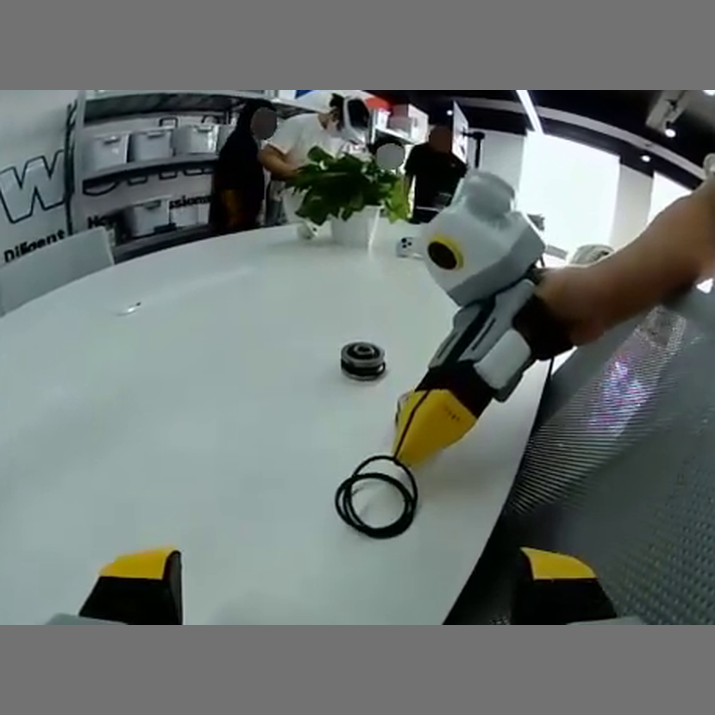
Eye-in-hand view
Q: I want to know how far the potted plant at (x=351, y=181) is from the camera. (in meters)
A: approx. 0.81 meters
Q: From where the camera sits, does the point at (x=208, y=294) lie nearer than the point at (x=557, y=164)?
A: yes
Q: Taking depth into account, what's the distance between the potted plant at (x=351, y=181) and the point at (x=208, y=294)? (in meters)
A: approx. 0.53 meters
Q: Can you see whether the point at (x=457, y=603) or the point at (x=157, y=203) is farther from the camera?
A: the point at (x=157, y=203)
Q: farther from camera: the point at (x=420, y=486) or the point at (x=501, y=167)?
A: the point at (x=501, y=167)
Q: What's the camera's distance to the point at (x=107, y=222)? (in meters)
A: approx. 1.82 meters
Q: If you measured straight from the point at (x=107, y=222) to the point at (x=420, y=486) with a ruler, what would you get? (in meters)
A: approx. 2.78 meters
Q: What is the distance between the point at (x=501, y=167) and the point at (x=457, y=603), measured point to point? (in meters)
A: approx. 6.02 meters
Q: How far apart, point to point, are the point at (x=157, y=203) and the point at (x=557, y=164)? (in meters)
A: approx. 5.48 meters
